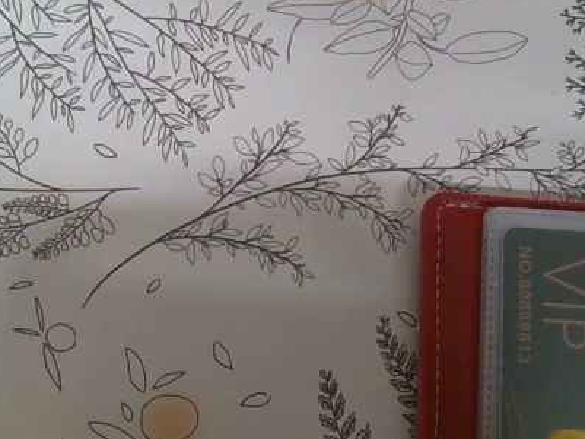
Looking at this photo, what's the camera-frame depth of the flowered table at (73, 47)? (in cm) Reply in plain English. From the viewpoint of this photo, the flowered table at (73, 47) is 13.6 centimetres away.
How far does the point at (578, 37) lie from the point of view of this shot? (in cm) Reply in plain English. The camera is separated from the point at (578, 37) by 14.9 centimetres.
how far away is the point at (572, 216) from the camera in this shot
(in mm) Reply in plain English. In camera coordinates, the point at (572, 216) has a depth of 131 millimetres.
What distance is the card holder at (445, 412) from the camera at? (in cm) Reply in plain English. The card holder at (445, 412) appears at a camera distance of 12.0 centimetres.
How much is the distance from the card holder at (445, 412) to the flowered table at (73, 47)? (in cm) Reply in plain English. The distance from the card holder at (445, 412) to the flowered table at (73, 47) is 12.0 centimetres.
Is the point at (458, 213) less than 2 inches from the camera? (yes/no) No
